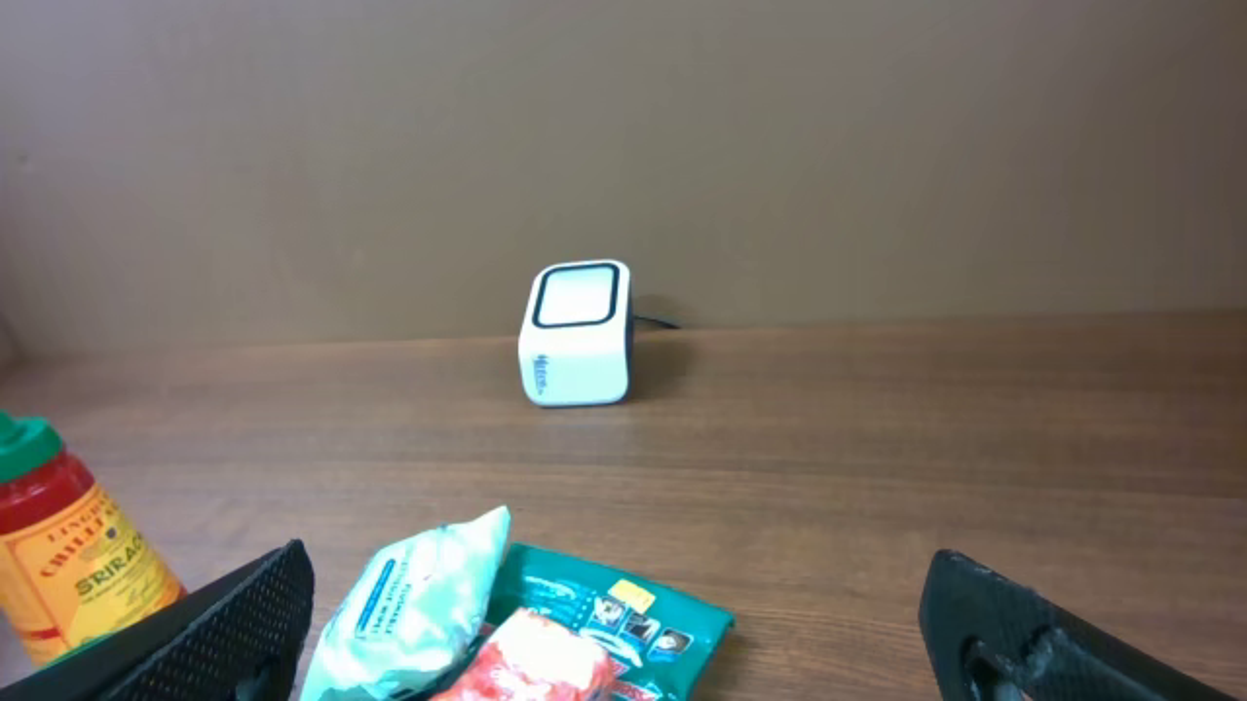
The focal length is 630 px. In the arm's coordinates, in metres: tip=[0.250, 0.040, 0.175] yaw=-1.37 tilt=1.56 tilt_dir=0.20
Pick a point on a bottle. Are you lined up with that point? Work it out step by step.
Bottle: pixel (88, 581)
Going straight down, the gripper lands: below the image
Gap right in the image ≈ -0.243 m
Gap up in the image ≈ 0.128 m
Image right, in the arm's axes = (cos(yaw), sin(yaw)) = (cos(-1.37), sin(-1.37)) = (0.199, -0.980)
Image up, in the arm's axes = (-sin(yaw), cos(yaw)) = (0.980, 0.199)
Move = gap right × image right + gap up × image up = -0.243 × (0.199, -0.980) + 0.128 × (0.980, 0.199) = (0.077, 0.264) m
Target = tip + move = (0.250, 0.040) + (0.077, 0.264) = (0.327, 0.304) m
Length of the move = √(0.077² + 0.264²) = 0.275 m
Lined up (within 0.02 m)? 0.275 ≥ 0.02, so no
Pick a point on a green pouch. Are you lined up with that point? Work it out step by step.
Green pouch: pixel (659, 629)
Going straight down, the gripper lands: below the image
Gap right in the image ≈ -0.004 m
Gap up in the image ≈ 0.137 m
Image right, in the arm's axes = (cos(yaw), sin(yaw)) = (cos(-1.37), sin(-1.37)) = (0.199, -0.980)
Image up, in the arm's axes = (-sin(yaw), cos(yaw)) = (0.980, 0.199)
Move = gap right × image right + gap up × image up = -0.004 × (0.199, -0.980) + 0.137 × (0.980, 0.199) = (0.133, 0.031) m
Target = tip + move = (0.250, 0.040) + (0.133, 0.031) = (0.383, 0.071) m
Length of the move = √(0.133² + 0.031²) = 0.137 m
Lined up (within 0.02 m)? 0.137 ≥ 0.02, so no
